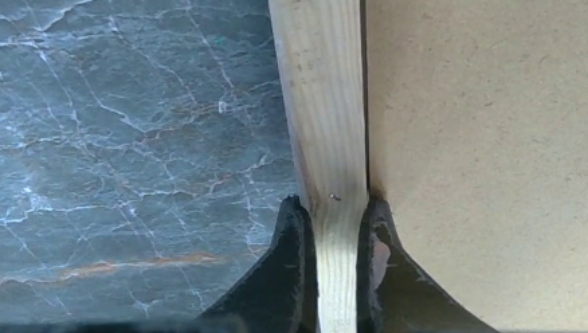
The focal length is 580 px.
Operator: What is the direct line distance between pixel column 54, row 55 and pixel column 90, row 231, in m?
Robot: 0.064 m.
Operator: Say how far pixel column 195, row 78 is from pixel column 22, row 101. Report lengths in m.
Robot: 0.042 m.
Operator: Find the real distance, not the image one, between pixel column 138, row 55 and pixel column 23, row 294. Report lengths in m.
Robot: 0.116 m.
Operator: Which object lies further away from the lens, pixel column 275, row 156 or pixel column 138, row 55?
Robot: Pixel column 275, row 156.
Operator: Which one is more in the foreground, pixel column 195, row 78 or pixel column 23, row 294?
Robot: Pixel column 195, row 78.
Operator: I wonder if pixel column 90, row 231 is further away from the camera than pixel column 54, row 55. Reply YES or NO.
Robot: YES.
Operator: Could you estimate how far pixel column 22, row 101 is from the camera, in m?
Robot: 0.141 m.
